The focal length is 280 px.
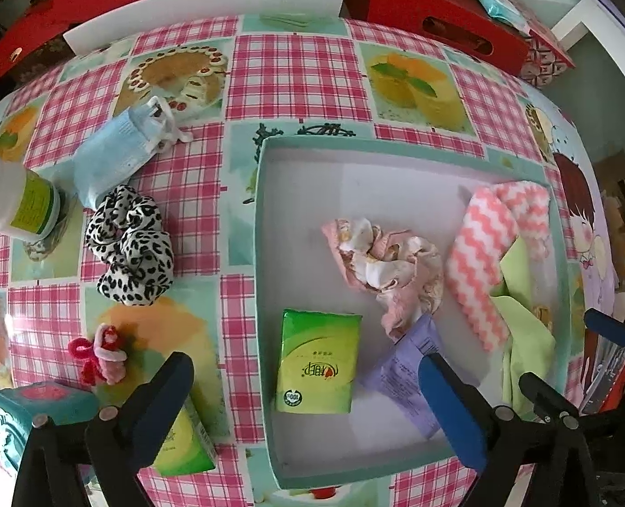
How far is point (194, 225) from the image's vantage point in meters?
0.181

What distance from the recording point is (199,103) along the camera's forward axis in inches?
7.77

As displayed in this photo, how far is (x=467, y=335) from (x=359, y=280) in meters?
0.109

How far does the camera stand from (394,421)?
0.561 ft

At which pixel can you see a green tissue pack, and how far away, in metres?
(317, 364), 0.148 metres

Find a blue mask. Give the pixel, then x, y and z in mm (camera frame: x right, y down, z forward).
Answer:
[112, 158], at (-149, -76, 160)

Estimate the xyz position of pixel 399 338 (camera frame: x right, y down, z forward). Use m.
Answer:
(0.054, 0.051, 0.157)

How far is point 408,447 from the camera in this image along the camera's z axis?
16.8 centimetres

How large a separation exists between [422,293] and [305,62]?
228 mm

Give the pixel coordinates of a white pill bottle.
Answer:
(9,194)

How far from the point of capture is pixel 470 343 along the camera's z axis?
0.188 meters

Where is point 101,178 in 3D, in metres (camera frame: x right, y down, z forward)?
(-0.155, -0.060, 0.156)

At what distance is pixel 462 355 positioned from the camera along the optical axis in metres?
0.186

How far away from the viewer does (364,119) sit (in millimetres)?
214

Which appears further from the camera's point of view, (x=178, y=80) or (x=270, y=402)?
(x=178, y=80)

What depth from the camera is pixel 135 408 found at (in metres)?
0.062

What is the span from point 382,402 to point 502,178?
0.223 m

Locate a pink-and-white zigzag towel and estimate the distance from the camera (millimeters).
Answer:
(481, 257), 175 millimeters

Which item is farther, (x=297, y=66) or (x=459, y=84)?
(x=459, y=84)

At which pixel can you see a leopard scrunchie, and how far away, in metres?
(130, 248), 0.135 metres

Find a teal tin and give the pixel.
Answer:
(36, 409)

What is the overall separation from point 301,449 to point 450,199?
0.228 m

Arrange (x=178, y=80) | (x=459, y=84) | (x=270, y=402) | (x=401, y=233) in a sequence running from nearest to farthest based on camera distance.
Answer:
(x=270, y=402), (x=401, y=233), (x=178, y=80), (x=459, y=84)
